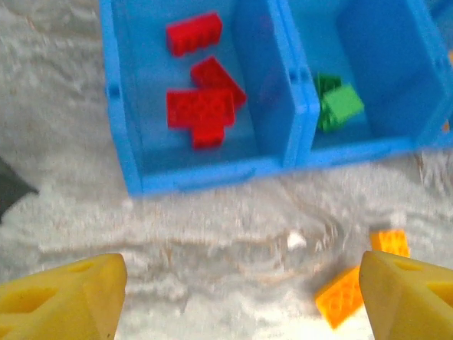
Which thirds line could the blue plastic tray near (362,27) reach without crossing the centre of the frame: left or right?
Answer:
right
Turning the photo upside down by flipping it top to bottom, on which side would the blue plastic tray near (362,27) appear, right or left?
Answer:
right
